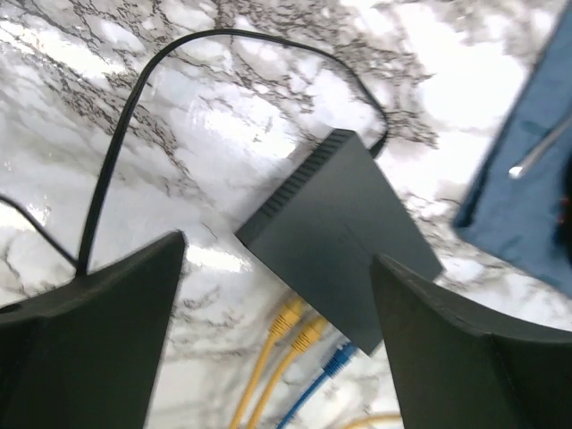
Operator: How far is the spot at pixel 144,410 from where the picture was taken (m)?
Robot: It's roughly 0.115 m from the lens.
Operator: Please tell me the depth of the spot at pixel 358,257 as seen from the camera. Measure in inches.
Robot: It's 9.8 in away.
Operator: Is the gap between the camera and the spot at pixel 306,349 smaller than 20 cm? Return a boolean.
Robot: False
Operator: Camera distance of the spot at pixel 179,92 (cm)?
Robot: 19.1 cm from the camera.
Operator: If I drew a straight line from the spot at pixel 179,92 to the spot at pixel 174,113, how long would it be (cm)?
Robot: roughly 1.1 cm
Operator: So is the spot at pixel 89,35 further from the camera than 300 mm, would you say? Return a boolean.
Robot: False
